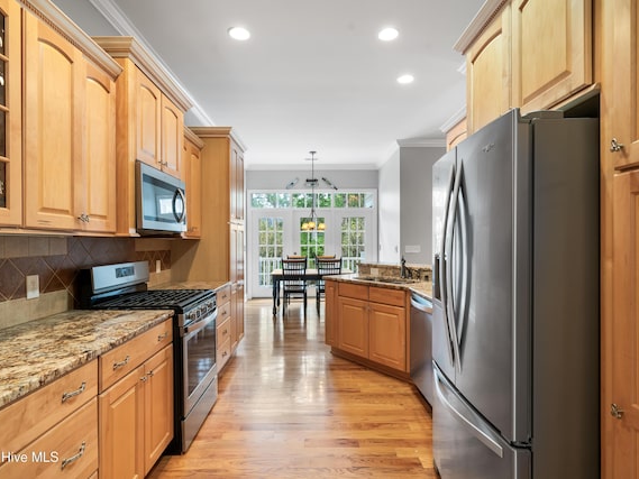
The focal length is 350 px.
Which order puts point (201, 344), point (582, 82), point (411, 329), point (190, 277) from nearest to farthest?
point (582, 82) < point (201, 344) < point (411, 329) < point (190, 277)

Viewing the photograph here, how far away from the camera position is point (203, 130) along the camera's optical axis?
142 inches

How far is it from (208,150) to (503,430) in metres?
3.38

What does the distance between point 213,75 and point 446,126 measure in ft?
8.66

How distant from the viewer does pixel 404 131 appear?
17.3ft

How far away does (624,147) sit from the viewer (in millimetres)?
1069

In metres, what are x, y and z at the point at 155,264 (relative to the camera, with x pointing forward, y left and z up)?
(3.20, 1.50, -0.23)

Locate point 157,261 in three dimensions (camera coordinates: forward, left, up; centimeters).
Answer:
(325, 150, -21)

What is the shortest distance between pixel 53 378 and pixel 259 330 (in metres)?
3.99

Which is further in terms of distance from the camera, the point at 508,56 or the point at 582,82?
the point at 508,56

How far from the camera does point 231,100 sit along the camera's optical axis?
12.9 ft

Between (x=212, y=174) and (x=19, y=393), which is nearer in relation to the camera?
(x=19, y=393)

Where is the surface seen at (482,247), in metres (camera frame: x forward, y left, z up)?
(1.40, -0.64, -0.03)

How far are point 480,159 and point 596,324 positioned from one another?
2.33ft

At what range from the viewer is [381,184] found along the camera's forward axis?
290 inches

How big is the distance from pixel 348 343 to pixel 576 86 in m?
2.97

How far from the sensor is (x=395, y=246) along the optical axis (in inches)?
241

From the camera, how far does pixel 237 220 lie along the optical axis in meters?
4.01

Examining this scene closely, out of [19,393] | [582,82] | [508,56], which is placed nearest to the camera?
[19,393]

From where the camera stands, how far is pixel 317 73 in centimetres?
331

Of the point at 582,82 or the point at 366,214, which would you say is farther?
the point at 366,214

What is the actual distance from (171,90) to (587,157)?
2.57 metres

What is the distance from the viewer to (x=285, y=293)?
6.22m
